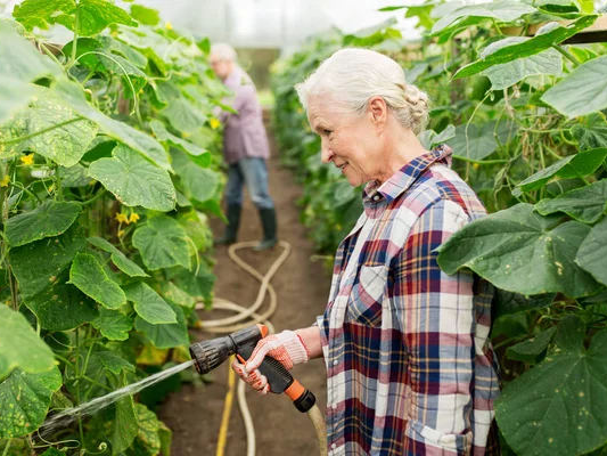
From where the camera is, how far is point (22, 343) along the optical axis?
871mm

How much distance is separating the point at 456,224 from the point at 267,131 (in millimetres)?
12745

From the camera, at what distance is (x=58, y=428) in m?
1.73

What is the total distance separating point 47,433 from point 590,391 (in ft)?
4.40

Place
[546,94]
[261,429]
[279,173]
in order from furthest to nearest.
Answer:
[279,173] > [261,429] > [546,94]

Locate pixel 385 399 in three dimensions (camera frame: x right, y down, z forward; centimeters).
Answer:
(18, 38, 136)

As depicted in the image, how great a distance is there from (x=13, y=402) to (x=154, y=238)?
0.95 meters

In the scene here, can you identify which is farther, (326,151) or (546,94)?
(326,151)

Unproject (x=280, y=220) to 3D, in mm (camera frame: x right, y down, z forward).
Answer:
(-247, -80, 6650)

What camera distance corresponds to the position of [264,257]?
17.4ft

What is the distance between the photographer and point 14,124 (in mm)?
1212

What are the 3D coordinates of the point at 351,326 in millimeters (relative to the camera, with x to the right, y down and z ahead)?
(112, 230, 1433)

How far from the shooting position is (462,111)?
2.34 metres

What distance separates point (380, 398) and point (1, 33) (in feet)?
3.33

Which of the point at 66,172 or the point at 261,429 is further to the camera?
the point at 261,429

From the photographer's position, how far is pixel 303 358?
1.66 metres

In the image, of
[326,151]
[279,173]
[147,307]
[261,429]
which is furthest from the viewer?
[279,173]

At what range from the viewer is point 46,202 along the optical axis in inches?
59.0

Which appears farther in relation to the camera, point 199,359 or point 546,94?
point 199,359

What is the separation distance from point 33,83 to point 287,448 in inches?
80.2

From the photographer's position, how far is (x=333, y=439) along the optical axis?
4.98ft

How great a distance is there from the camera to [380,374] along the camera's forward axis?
1.35 m

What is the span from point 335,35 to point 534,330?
15.8 ft
